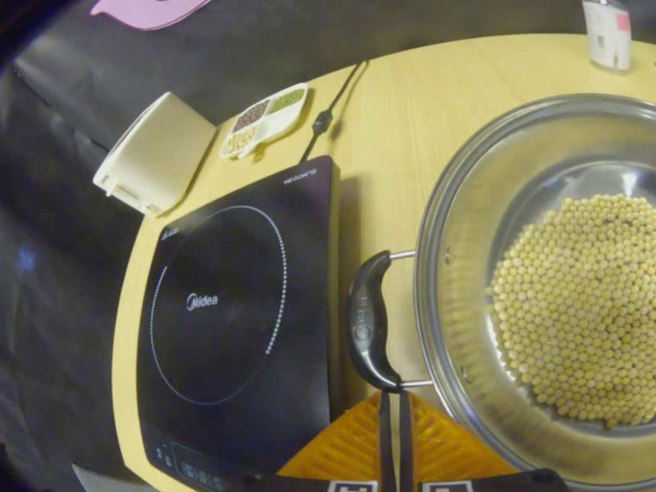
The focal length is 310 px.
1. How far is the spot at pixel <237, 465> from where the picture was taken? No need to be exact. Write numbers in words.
One hundred sixty-seven millimetres.
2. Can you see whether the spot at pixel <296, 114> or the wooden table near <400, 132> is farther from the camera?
The spot at pixel <296, 114>.
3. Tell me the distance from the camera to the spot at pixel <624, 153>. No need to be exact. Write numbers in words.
One hundred thirty-eight millimetres.
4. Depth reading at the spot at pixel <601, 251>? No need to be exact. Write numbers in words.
One hundred fifty-one millimetres.
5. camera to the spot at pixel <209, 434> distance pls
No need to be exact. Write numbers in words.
One hundred ninety-two millimetres.
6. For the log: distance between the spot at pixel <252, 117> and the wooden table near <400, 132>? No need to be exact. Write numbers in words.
Two hundred ninety-six millimetres.
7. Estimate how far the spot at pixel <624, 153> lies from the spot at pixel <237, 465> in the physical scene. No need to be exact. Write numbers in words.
Three hundred ninety-nine millimetres.
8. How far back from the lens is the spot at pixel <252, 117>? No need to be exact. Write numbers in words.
Four hundred eighty-eight millimetres.
